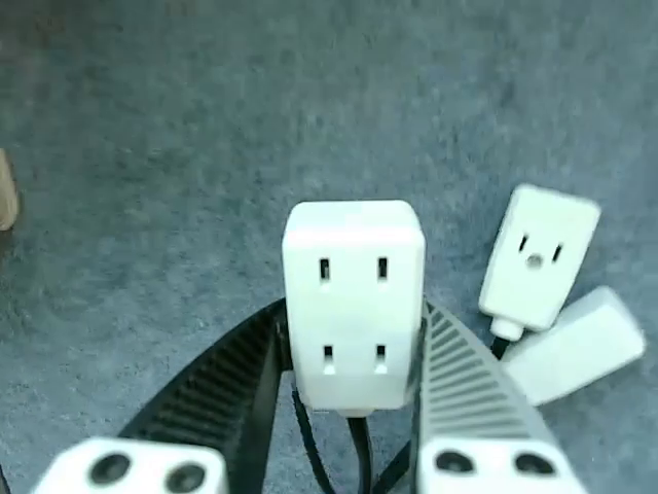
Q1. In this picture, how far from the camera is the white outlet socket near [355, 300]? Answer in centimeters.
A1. The depth of the white outlet socket near [355, 300] is 11 centimetres.

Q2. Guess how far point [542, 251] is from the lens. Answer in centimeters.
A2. Point [542, 251] lies at roughly 17 centimetres from the camera.

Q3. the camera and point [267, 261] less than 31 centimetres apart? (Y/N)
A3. Y.

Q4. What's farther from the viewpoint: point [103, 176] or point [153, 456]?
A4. Depth comparison of point [103, 176] and point [153, 456]: the farther is point [103, 176].

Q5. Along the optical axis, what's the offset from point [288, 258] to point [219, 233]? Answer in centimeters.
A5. How much farther point [219, 233] is than point [288, 258] from the camera: 12 centimetres.

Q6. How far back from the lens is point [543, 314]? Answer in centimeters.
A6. Along the camera's viewing axis, point [543, 314] is 17 centimetres out.

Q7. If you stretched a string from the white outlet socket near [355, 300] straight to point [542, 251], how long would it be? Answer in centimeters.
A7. In the real scene, the white outlet socket near [355, 300] and point [542, 251] are separated by 9 centimetres, point to point.

